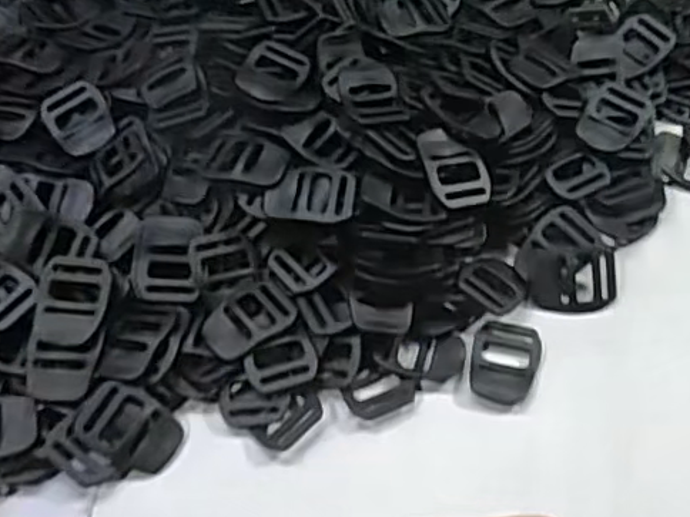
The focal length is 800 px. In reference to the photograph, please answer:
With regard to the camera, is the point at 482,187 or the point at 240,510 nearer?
the point at 240,510

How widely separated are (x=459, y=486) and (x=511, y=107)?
0.17 m

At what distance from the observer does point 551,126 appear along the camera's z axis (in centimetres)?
38.2

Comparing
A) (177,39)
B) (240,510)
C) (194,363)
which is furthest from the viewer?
(177,39)

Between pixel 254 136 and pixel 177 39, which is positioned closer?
pixel 254 136

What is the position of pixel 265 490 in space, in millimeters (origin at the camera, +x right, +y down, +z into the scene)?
(-31, 93, 316)

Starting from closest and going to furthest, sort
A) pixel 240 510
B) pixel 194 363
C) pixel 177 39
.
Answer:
1. pixel 240 510
2. pixel 194 363
3. pixel 177 39

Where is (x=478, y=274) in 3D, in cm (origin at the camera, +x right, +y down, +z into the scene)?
(6.1, 0.7, 36.1)

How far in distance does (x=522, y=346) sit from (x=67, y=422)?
7.48 inches

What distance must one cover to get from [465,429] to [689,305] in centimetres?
12.0

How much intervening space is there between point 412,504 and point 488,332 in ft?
0.28

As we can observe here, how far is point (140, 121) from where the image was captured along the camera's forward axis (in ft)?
1.26

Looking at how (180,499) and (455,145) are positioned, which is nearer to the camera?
(180,499)

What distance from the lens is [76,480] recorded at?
1.059 feet

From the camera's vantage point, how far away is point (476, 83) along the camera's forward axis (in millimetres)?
378

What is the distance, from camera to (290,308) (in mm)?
344

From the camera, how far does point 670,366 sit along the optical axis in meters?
0.33

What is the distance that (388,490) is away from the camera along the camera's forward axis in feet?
1.02

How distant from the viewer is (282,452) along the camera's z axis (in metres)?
0.33

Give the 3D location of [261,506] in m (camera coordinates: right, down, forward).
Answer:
(-0.033, 0.098, 0.312)

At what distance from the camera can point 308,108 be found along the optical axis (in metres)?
0.37

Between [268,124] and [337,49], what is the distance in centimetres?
5.1

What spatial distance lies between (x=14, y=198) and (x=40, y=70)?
8.6cm
